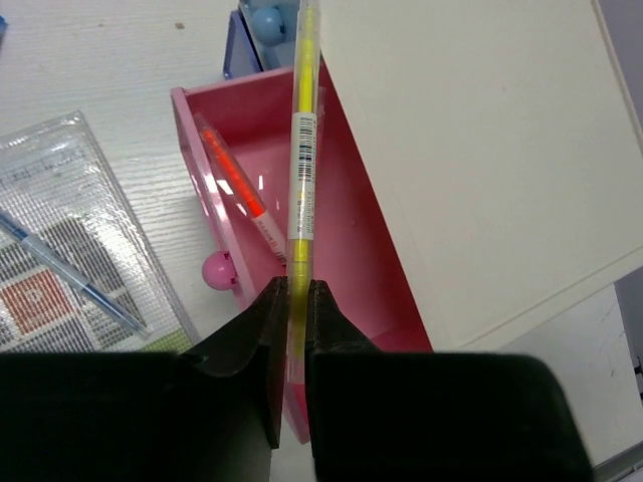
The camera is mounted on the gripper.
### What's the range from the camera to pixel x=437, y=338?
0.175 m

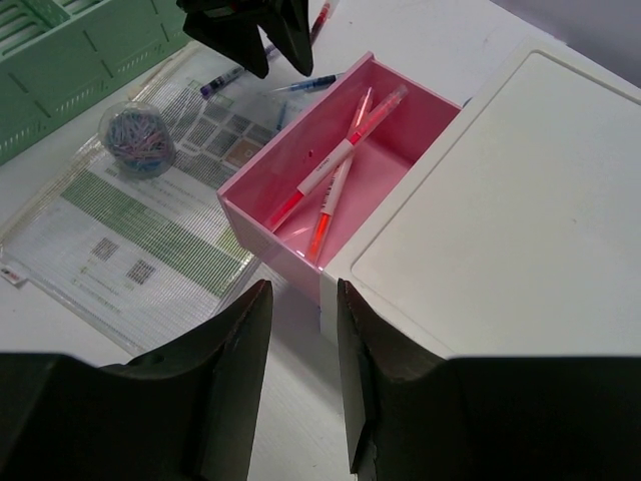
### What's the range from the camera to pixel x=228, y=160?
0.414 m

